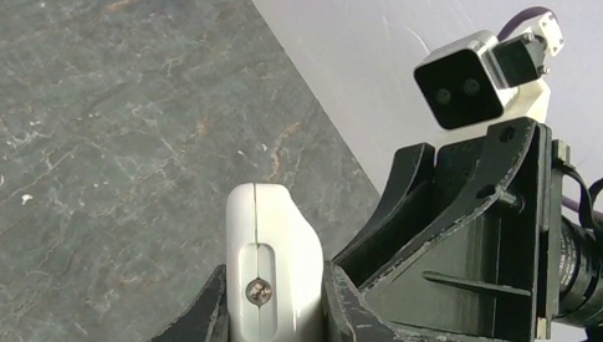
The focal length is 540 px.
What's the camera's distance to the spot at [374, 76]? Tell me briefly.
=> 82.6 cm or so.
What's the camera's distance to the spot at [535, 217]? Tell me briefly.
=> 22.6 cm or so.
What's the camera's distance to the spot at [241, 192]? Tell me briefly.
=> 11.4 cm or so.
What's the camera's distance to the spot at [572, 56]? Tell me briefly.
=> 69.5 cm or so.
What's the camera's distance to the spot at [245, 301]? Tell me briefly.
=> 10.9 cm or so.
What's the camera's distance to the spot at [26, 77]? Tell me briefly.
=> 48.4 cm or so.
